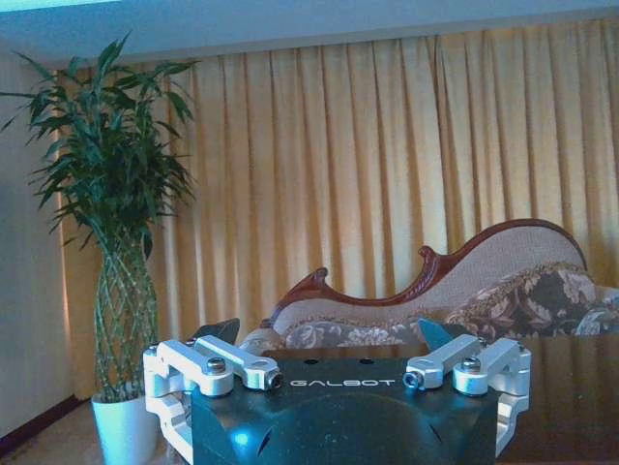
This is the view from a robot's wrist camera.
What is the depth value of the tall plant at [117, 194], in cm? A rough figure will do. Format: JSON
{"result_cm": 185}

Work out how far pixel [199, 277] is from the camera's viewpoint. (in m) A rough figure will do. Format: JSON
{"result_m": 2.59}

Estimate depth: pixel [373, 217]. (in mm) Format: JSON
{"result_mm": 2534}

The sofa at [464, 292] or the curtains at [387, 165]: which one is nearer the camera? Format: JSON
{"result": "sofa"}

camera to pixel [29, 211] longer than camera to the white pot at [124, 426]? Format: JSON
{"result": true}

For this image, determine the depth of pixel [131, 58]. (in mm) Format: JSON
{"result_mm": 2458}

